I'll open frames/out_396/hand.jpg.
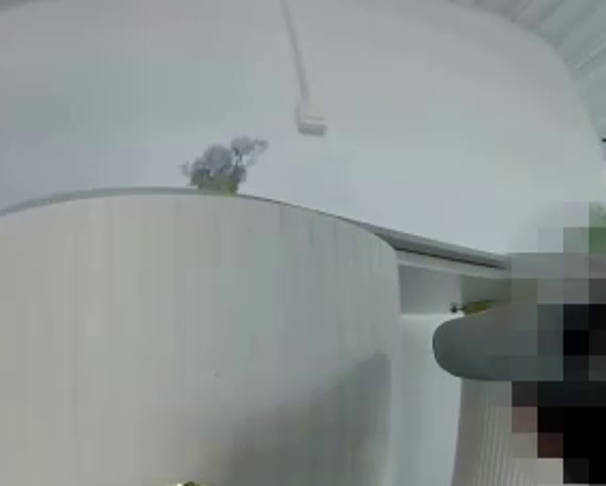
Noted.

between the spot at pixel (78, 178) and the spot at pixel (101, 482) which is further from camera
That's the spot at pixel (78, 178).
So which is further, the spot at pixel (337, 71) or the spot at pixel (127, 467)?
The spot at pixel (337, 71), by depth.
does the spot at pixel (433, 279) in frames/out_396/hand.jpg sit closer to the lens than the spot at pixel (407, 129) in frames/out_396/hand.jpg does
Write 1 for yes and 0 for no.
1
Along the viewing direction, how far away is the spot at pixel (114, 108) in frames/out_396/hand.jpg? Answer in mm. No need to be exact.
About 909mm from the camera.
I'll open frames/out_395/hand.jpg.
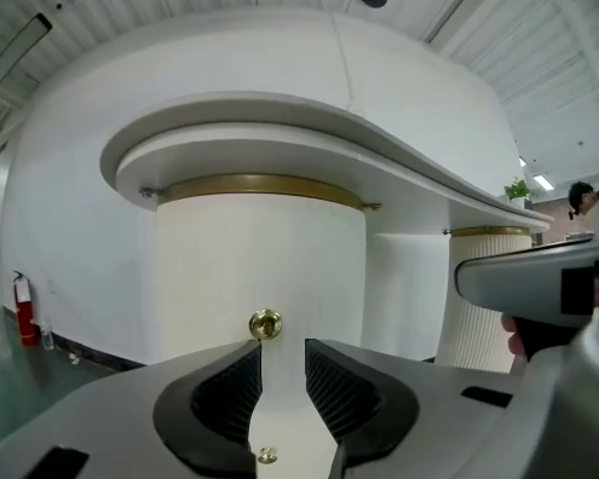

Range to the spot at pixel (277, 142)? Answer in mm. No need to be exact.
I'd estimate 126mm.
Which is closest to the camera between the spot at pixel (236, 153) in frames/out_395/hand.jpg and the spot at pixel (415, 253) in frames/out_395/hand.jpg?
The spot at pixel (236, 153) in frames/out_395/hand.jpg is nearer.
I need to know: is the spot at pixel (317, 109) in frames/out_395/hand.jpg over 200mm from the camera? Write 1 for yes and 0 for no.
0
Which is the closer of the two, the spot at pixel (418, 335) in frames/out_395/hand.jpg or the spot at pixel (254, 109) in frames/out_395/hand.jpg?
It looks like the spot at pixel (254, 109) in frames/out_395/hand.jpg is nearer.
